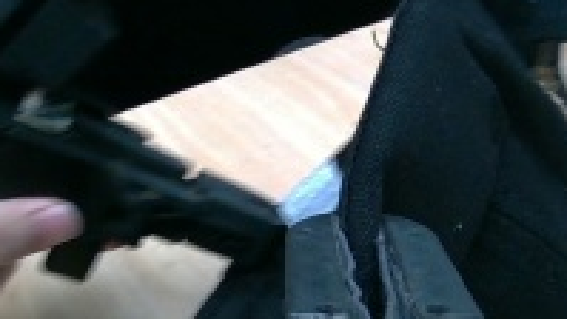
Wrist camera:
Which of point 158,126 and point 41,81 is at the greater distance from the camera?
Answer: point 158,126
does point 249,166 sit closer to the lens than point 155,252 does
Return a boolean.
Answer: false
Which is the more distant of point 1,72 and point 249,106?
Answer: point 249,106
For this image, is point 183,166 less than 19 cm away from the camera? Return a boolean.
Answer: false
